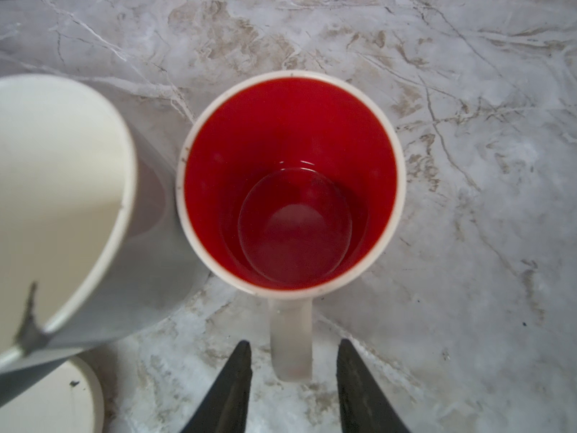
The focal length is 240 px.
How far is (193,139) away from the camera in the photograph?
0.306ft

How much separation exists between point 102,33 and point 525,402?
40.5 cm

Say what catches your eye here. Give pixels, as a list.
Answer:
- mug (290, 179)

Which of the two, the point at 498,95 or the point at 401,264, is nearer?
the point at 401,264

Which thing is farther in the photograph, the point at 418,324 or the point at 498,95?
the point at 498,95

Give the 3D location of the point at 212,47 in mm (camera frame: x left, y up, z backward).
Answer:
(67, 140, -214)

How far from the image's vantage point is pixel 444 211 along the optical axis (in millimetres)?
164

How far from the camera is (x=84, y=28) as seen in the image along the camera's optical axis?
0.747 feet

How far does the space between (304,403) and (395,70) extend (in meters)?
0.235

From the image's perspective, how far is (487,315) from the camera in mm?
145

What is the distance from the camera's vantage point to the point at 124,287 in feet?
0.227

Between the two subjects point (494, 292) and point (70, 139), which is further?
point (494, 292)

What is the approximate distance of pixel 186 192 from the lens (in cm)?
8.9

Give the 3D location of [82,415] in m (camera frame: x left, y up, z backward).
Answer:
(0.115, -0.104, -0.139)

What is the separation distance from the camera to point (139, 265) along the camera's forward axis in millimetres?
71

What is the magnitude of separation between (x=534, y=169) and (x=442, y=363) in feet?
0.472

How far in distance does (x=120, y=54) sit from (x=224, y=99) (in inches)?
7.62

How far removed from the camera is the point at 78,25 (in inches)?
9.03
